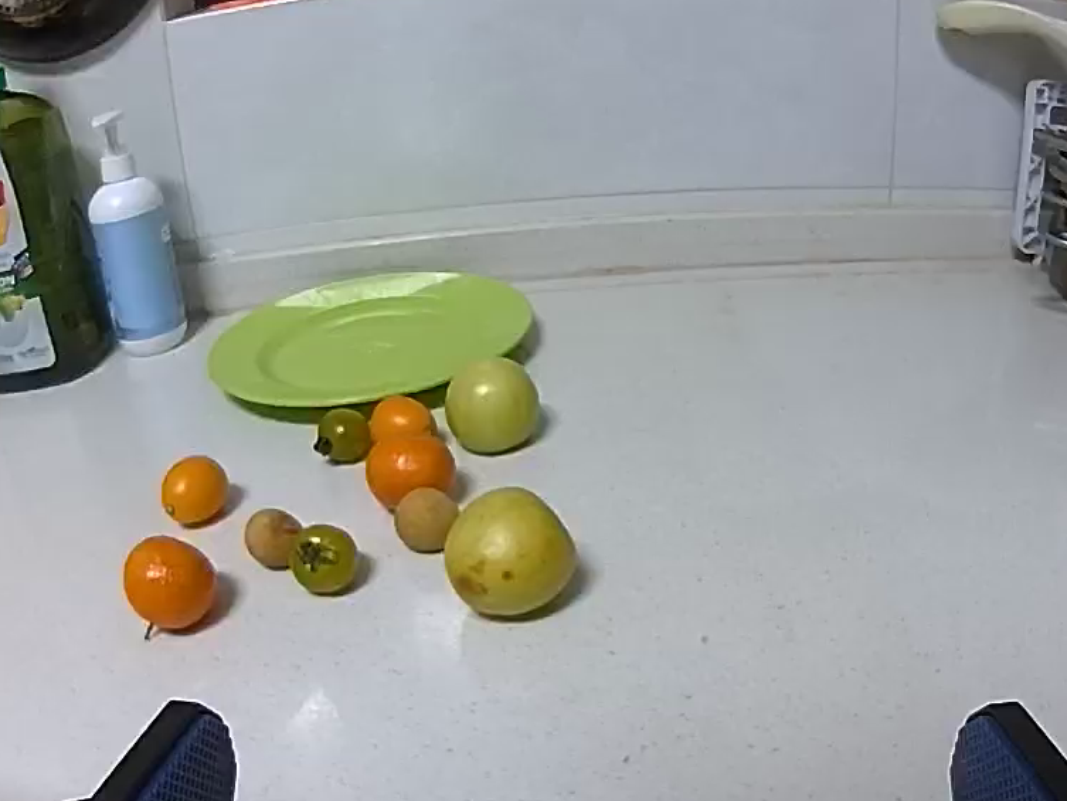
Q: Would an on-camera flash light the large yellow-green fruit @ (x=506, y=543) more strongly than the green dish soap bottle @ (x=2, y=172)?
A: yes
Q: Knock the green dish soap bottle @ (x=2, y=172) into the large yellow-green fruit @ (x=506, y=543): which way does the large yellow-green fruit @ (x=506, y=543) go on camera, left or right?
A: right
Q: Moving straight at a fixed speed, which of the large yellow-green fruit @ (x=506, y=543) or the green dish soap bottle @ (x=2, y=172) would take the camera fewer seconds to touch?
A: the large yellow-green fruit
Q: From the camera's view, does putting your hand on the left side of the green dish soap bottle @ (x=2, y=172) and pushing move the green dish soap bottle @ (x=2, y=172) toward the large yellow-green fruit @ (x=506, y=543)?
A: yes
